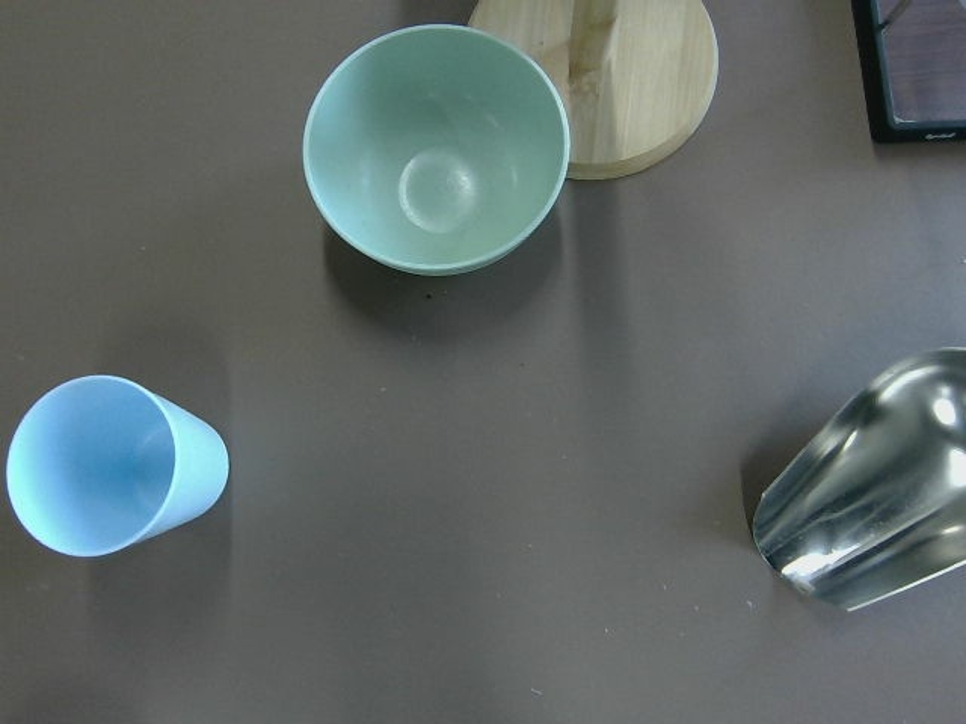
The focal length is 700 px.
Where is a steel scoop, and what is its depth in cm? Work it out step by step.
Location: (861, 521)
Edges: (858, 394), (858, 607)
Size in the image = 607 - 394 = 213 px
Physical size: about 10.7 cm
Distance = focal length * physical size / size in the image = 700 * 10.7 / 213 = 35.2 cm
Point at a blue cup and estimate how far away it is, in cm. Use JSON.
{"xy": [112, 466], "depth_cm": 36.7}
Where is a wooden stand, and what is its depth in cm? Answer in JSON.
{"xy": [631, 64], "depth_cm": 40.8}
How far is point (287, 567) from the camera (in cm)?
37.2
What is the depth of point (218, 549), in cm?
37.5
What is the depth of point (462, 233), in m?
0.394
